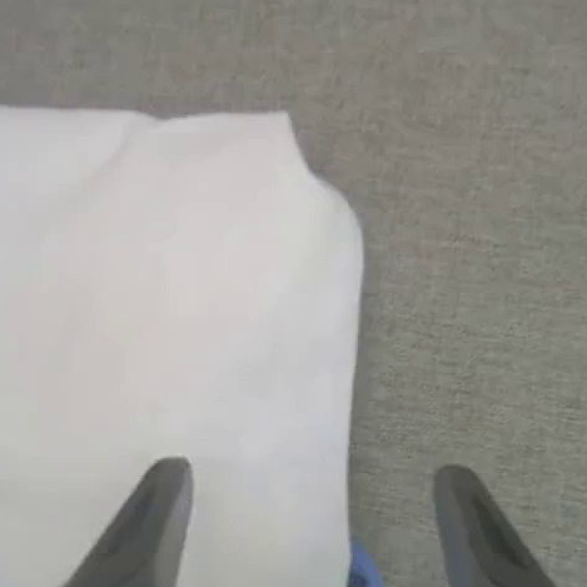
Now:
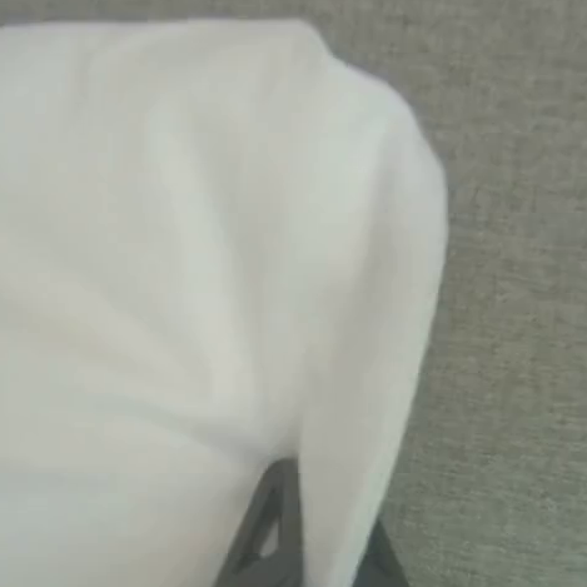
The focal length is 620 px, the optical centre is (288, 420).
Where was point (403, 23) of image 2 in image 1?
[522, 73]
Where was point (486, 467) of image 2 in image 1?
out of view
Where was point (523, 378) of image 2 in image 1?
out of view
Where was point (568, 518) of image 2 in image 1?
out of view
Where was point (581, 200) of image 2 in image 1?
out of view
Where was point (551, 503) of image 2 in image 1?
out of view
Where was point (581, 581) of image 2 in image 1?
out of view
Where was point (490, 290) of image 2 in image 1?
out of view
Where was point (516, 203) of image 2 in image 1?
out of view
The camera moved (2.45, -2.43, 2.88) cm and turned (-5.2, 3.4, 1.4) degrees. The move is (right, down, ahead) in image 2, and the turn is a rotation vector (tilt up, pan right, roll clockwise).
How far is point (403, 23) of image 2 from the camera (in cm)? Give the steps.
Same point in image 1: (522, 73)
Lens distortion: small
Without the rotation = (522, 73) rotated by (5.2, -3.4, -1.4) degrees = (483, -2)
Disparity in x = 483 − 403 = 80 px
Pixels from centre = 483 − 288 = 195 px
Depth = (focal length × move right − pixels from centre × move ahead) / disparity = (620 × 2.45 − 195 × 2.88) / 80 = (1519 − 561.6) / 80 = 957.4 / 80 = 12.0 cm
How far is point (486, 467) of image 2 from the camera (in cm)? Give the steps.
Same point in image 1: out of view, so can't triangulate
Depth ≈ 11.4 cm
